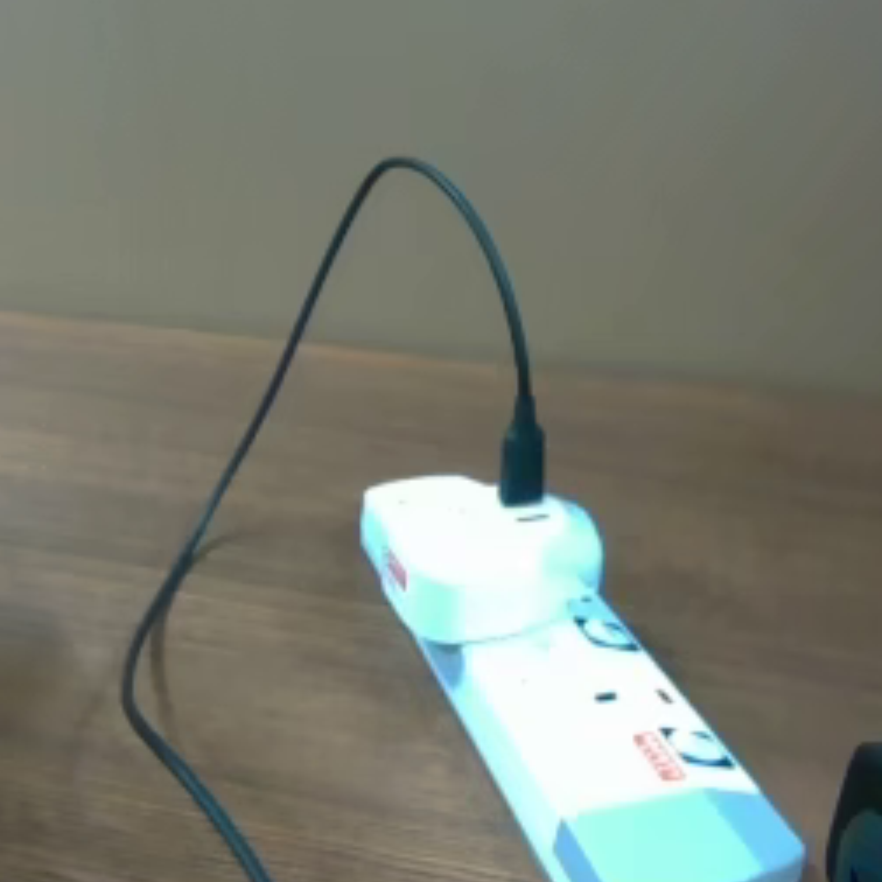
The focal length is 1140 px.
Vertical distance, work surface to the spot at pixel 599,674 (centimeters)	2.7
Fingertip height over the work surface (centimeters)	18.7
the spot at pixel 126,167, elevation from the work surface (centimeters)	9.1
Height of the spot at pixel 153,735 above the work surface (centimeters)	0.0
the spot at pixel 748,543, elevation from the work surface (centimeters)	0.0
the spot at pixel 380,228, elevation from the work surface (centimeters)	6.8
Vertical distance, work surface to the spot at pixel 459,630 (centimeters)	3.0
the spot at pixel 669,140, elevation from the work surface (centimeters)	12.7
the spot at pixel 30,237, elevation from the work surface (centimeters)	4.4
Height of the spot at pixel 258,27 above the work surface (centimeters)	17.0
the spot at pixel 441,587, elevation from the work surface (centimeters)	4.4
